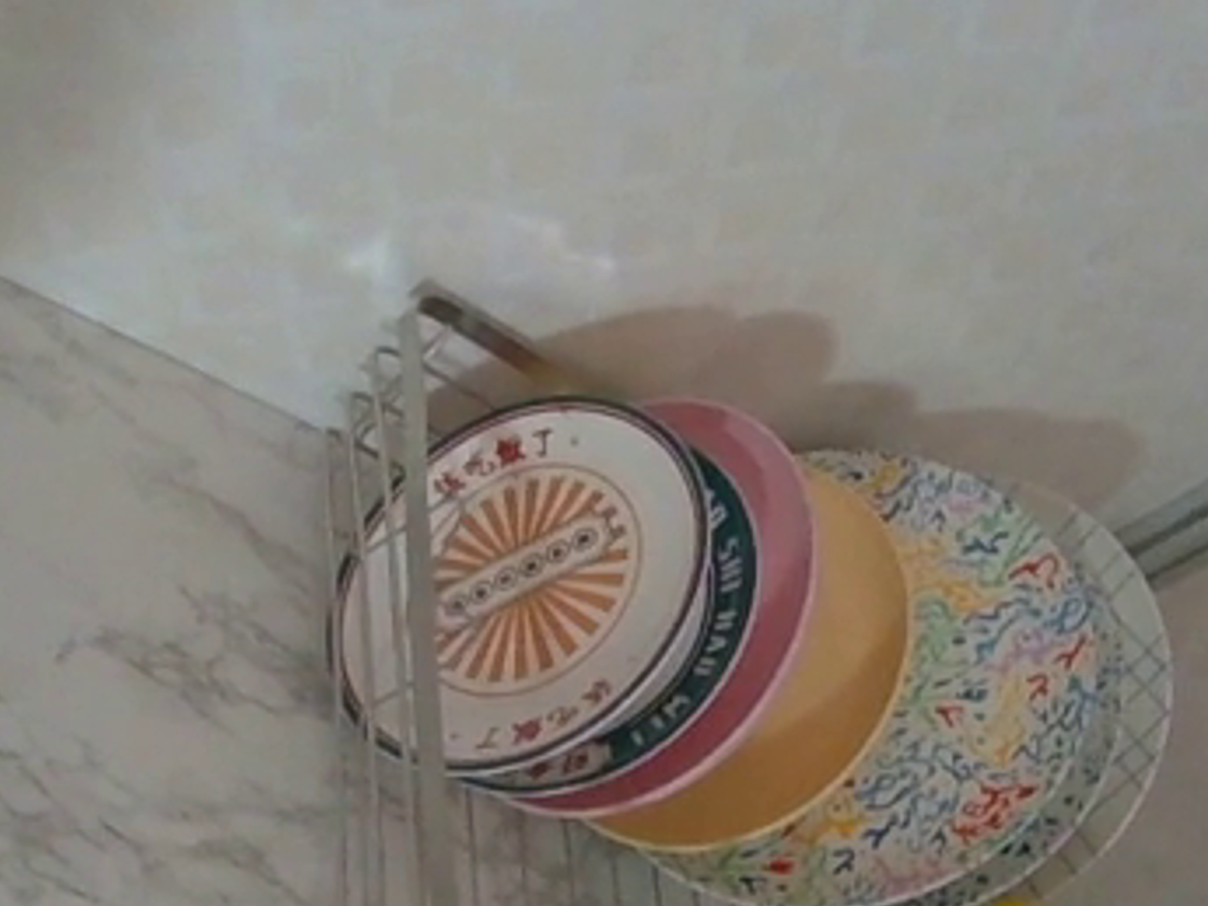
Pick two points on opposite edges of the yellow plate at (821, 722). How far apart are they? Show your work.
Physical size ≈ 16.7 cm
Opposite edges: (695, 848), (886, 530)
Size in the image = √((886 - 695)² + (848 - 530)²) = 371 px
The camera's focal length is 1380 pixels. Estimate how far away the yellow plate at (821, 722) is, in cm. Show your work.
Distance = focal length · physical size / size in the image = 1380 · 16.7 / 371 = 62.1 cm
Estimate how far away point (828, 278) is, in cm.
66.0
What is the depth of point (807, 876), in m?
0.62
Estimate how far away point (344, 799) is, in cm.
58.6
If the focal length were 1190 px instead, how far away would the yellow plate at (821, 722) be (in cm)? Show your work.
Distance = focal length · physical size / size in the image = 1190 · 16.7 / 371 = 53.6 cm
